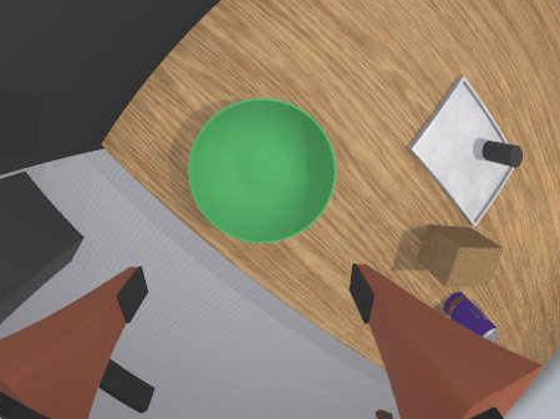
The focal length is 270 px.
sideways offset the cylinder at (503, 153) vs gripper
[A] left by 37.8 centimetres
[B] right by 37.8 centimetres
[B]
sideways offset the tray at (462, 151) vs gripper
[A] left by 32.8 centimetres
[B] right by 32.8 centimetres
[B]
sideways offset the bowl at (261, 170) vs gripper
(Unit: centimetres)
right by 0.4 centimetres
